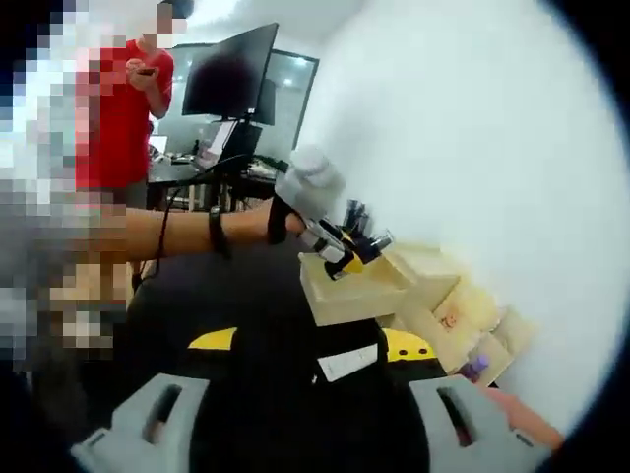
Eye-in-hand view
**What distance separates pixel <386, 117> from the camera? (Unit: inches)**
around 28.8 in

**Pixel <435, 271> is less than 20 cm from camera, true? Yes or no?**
no

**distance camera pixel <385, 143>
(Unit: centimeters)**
around 74.3 cm

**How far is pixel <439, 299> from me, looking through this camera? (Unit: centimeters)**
around 35.2 cm

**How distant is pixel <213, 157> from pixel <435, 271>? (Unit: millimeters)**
around 790 mm

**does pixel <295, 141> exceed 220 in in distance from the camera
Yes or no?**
no

